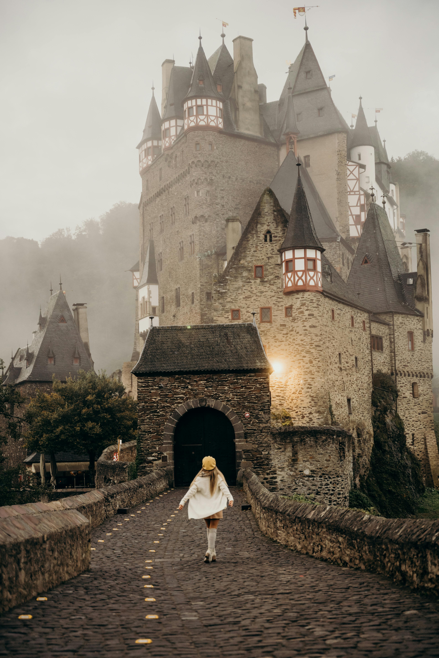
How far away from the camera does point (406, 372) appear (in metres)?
41.7

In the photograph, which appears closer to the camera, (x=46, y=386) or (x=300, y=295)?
(x=300, y=295)

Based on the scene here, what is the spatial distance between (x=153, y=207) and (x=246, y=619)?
181 feet

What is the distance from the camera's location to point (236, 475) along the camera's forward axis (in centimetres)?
2122

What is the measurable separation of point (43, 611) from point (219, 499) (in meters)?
3.62

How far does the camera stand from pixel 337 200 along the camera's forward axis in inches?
1973

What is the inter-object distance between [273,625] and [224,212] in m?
47.3

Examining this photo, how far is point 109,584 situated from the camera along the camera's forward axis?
692 centimetres

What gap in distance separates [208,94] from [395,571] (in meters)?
50.0

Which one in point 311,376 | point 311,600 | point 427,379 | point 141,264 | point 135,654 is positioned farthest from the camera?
point 141,264

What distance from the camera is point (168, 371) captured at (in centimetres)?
2180

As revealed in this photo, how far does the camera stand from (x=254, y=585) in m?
6.96

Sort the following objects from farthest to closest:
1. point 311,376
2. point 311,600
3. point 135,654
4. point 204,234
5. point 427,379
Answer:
1. point 204,234
2. point 427,379
3. point 311,376
4. point 311,600
5. point 135,654

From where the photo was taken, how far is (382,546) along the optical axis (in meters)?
6.75

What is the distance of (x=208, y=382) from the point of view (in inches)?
855

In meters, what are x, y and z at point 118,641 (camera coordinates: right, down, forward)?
(-0.70, 2.18, 4.90)

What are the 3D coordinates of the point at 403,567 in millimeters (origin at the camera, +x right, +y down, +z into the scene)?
(1630, 2107, 6230)

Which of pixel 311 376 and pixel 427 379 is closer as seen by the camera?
pixel 311 376

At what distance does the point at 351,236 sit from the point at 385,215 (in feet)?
11.8

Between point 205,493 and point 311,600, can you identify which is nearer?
point 311,600

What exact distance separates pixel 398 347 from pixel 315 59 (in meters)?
26.8

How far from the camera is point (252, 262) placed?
33.1 meters

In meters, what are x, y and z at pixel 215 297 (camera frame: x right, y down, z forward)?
(-0.16, -1.47, 32.91)
